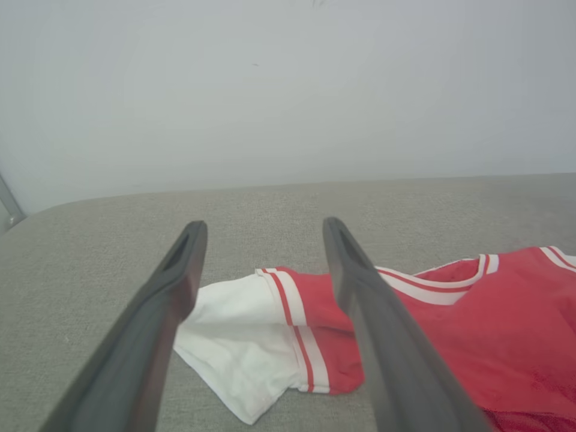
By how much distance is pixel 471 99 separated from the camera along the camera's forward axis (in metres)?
0.579

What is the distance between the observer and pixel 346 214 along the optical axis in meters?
0.379

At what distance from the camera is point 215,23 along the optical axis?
469mm

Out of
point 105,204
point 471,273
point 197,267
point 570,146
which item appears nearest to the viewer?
point 197,267

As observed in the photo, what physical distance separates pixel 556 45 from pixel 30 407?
2.951 feet

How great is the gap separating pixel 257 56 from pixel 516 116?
54.4 centimetres

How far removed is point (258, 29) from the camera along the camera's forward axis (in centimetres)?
48.1

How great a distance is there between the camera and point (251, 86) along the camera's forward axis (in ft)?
1.735

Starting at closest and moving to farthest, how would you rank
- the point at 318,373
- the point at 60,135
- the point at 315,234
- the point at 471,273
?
the point at 318,373, the point at 471,273, the point at 315,234, the point at 60,135

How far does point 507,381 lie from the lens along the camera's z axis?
7.19 inches

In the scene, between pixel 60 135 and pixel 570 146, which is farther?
pixel 570 146

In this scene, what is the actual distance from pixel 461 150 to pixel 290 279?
1.959ft

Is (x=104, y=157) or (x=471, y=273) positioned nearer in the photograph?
(x=471, y=273)

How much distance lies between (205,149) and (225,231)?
0.296 meters

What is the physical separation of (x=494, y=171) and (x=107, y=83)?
0.823 m

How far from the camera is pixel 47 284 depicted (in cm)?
29.0

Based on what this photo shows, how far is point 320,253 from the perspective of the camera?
316 mm

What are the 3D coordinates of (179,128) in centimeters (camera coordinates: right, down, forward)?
(-21.2, -16.9, 56.0)

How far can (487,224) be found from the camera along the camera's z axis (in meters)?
0.359

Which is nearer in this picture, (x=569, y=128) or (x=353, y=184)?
(x=353, y=184)

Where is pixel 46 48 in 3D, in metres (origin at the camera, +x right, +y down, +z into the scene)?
(-0.409, -0.283, 0.460)

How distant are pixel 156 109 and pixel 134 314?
1.839 feet

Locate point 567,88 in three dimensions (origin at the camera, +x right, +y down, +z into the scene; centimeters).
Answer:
(57.4, -26.2, 58.6)
